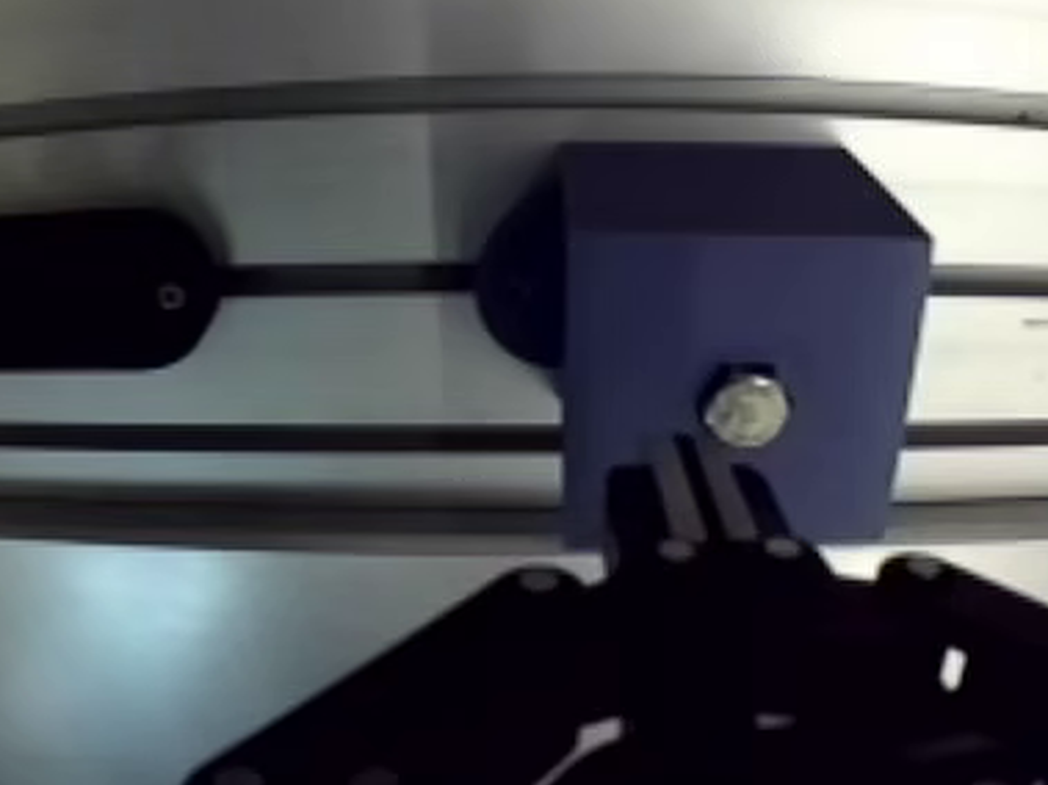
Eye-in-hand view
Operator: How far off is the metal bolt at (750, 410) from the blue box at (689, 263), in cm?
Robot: ~3.4 centimeters
